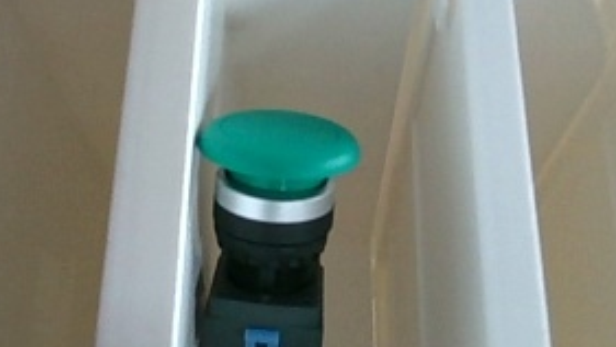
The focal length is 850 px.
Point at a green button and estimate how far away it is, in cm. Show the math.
Location: (275, 150)
Edges: (279, 110), (279, 198)
Apparent size = 198 − 110 = 88 px
Real size ≈ 2.1 cm
Distance = focal length × real size ÷ apparent size = 850 × 2.1 ÷ 88 = 20.3 cm
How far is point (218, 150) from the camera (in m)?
0.19
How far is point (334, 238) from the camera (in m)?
0.34
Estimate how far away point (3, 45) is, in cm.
23.5
